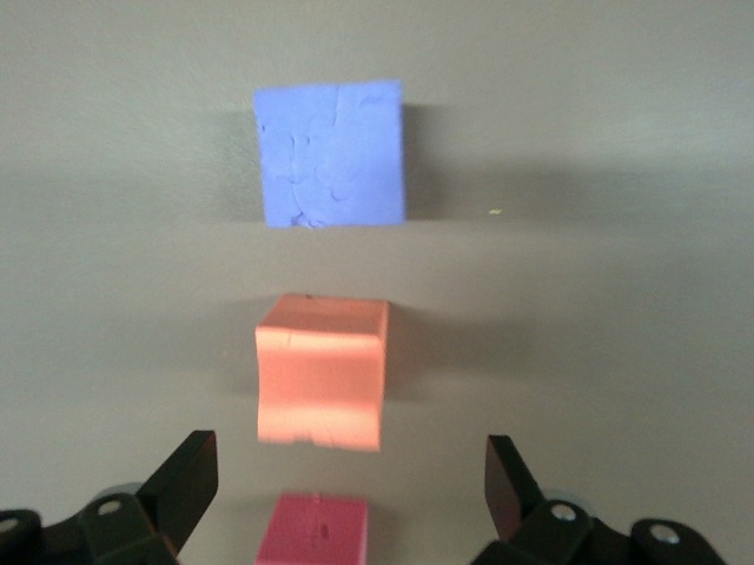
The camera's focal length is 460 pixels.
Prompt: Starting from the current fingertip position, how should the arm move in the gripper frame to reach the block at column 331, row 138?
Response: 1.0 cm to the left; 12.2 cm up; 3.6 cm forward

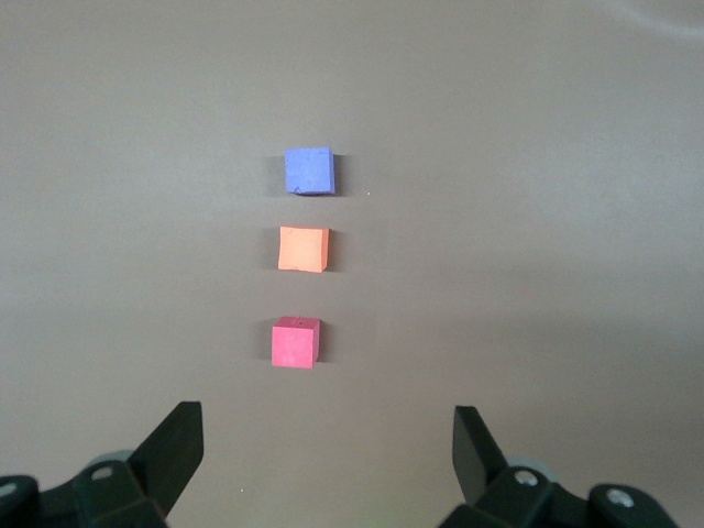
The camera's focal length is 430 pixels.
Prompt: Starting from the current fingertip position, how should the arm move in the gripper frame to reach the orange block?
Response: 6.2 cm to the left; 5.8 cm up; 43.5 cm forward

